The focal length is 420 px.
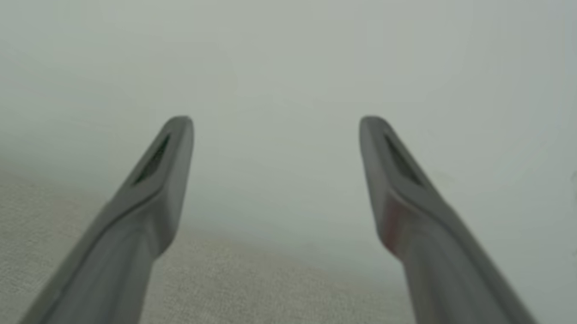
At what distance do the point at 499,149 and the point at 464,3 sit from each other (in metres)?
0.19

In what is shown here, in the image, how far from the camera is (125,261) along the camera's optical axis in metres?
0.07

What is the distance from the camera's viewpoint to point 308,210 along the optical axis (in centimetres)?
60.5

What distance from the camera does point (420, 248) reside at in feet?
0.26

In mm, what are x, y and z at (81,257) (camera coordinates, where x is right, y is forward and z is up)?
(-35, 70, -16)

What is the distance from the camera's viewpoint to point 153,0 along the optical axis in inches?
21.00

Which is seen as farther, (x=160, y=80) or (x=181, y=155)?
(x=160, y=80)

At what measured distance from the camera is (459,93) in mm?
510

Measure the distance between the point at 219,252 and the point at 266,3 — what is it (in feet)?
1.00

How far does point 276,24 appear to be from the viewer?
1.697ft

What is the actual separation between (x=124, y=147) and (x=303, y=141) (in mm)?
273

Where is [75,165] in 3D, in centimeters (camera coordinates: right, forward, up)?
(-33.7, 65.1, -0.5)

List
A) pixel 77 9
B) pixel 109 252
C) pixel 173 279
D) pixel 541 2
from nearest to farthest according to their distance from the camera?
1. pixel 109 252
2. pixel 173 279
3. pixel 541 2
4. pixel 77 9

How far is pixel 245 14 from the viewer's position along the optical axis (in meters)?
0.52

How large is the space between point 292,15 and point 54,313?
495mm

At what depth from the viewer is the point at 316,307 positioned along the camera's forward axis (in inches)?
15.21

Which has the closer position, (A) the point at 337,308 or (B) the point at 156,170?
(B) the point at 156,170

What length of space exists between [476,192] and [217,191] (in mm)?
351

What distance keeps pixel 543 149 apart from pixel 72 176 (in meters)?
0.67

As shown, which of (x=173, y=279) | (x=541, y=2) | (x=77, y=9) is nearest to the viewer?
(x=173, y=279)

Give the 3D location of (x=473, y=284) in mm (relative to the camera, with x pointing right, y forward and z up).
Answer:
(28, 68, -19)

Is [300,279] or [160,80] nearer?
[300,279]

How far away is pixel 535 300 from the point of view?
0.59 metres
